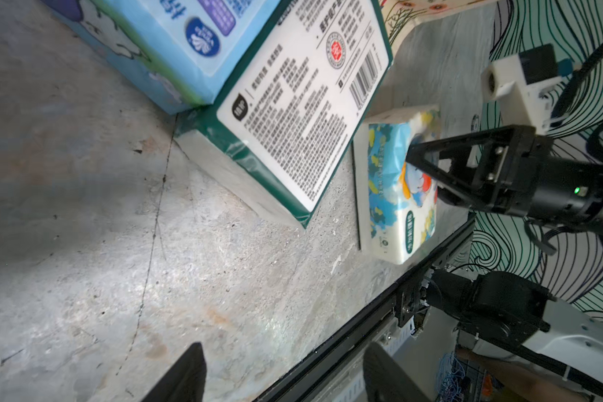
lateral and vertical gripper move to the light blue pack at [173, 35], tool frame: left: 4.0 centimeters, up: 10.1 centimeters
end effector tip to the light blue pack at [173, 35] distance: 11.7 centimeters
